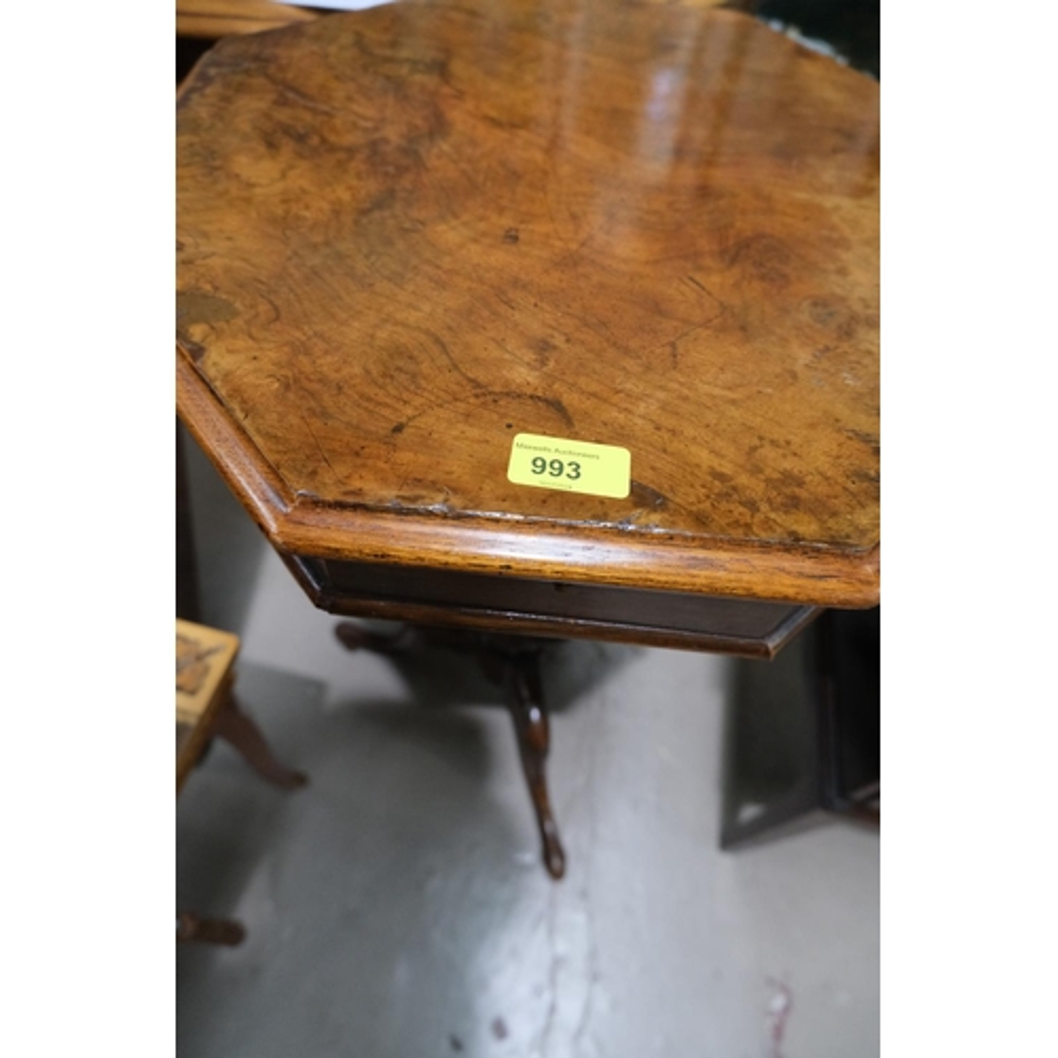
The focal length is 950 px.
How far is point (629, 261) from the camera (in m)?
0.412
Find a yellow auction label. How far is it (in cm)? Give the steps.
Pixel: (570, 466)
Edges: (511, 458), (631, 475)
Size in the image = √((631 - 511)² + (475 - 458)²) = 121 px
True size ≈ 4.4 cm
Distance from the camera = focal length · true size / size in the image = 950 · 4.4 / 121 = 34.5 cm
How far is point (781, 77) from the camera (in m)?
0.511
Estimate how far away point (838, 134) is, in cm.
48.0
